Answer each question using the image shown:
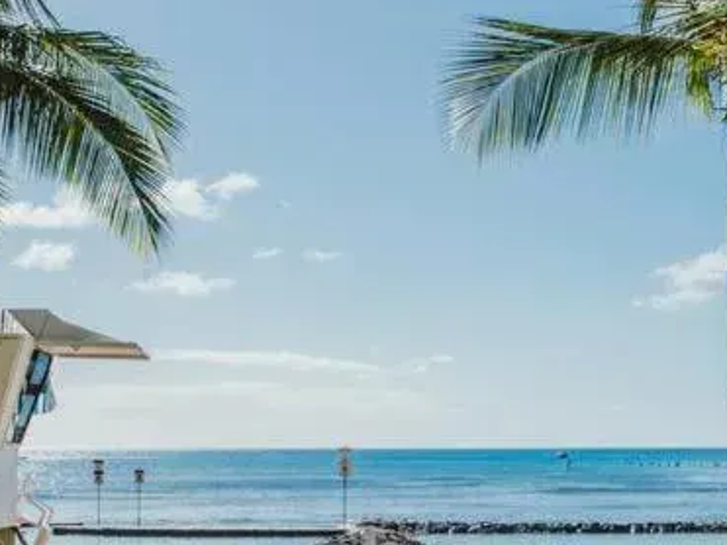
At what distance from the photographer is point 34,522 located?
1376cm

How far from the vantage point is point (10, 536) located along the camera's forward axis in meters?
13.1

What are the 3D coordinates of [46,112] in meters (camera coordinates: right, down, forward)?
(-2.80, -1.39, 10.98)

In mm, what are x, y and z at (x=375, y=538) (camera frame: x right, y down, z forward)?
(375, 8431, 37977)

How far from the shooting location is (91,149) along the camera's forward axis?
11027 mm

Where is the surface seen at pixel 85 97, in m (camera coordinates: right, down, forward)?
(-2.47, -1.53, 11.05)

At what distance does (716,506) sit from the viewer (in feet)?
255

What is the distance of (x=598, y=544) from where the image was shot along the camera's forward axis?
163 feet

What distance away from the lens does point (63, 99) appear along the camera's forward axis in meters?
11.0

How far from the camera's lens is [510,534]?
5637 centimetres

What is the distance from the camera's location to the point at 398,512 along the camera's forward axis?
74.7 m

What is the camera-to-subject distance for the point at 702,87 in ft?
35.8
